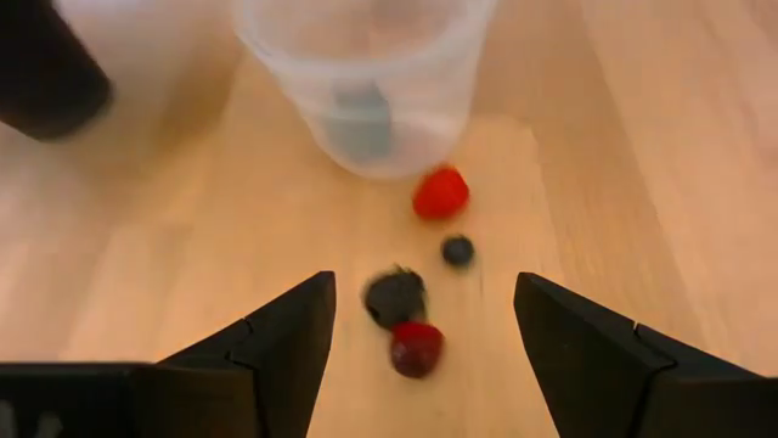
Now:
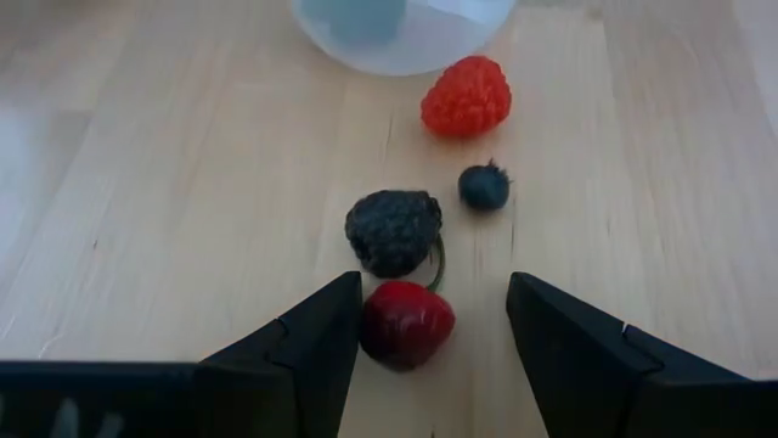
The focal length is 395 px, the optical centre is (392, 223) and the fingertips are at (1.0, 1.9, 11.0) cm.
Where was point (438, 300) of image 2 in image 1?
[434, 330]
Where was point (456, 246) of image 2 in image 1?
[443, 292]
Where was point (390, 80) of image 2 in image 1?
[388, 182]
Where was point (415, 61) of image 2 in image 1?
[403, 167]
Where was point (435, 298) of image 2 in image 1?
[432, 329]
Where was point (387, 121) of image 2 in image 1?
[388, 212]
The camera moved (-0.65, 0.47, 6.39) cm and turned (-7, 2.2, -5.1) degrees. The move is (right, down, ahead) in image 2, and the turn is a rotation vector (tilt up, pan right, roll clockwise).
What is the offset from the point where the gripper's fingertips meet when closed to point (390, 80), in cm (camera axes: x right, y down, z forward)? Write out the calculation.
Same point in image 1: (388, 182)
Lens distortion: small
Corrected for the turn = (388, 182) rotated by (7, -2.2, 5.1) degrees = (379, 131)
Disparity in y = 131 - 80 = 51 px
Pixels from centre = 131 - 223 = -92 px
Depth = (focal length * move down - pixels from centre * move ahead) / disparity = (395 * 0.47 - (-92) * 6.39) / 51 = (185.65 - (-587.88)) / 51 = 773.53 / 51 = 15.2 cm
Right of the camera = (x - centre x) * depth / focal length = (390 - 392) * 15.2 / 395 = -0.1 cm
Down from the camera = (y - centre y) * depth / focal length = (80 - 223) * 15.2 / 395 = -5.5 cm
From the fingertips = (right, down, depth) - fingertips = (-0.1, -5.5, 15.2) - (1.0, 1.9, 11.0) = (-1.1, -7.4, 4.2) cm
Would the fingertips close on that exact spot? no
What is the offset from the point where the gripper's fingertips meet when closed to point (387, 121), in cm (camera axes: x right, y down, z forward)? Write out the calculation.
Same point in image 1: (388, 212)
Lens distortion: small
Corrected for the turn = (388, 212) rotated by (7, -2.2, 5.1) degrees = (376, 162)
Disparity in y = 162 - 121 = 41 px
Pixels from centre = 162 - 223 = -61 px
Depth = (focal length * move down - pixels from centre * move ahead) / disparity = (395 * 0.47 - (-61) * 6.39) / 41 = (185.65 - (-389.79)) / 41 = 575.44 / 41 = 14.0 cm
Right of the camera = (x - centre x) * depth / focal length = (387 - 392) * 14.0 / 395 = -0.2 cm
Down from the camera = (y - centre y) * depth / focal length = (121 - 223) * 14.0 / 395 = -3.6 cm
From the fingertips = (right, down, depth) - fingertips = (-0.2, -3.6, 14.0) - (1.0, 1.9, 11.0) = (-1.2, -5.5, 3.0) cm
Would the fingertips close on that exact spot? no
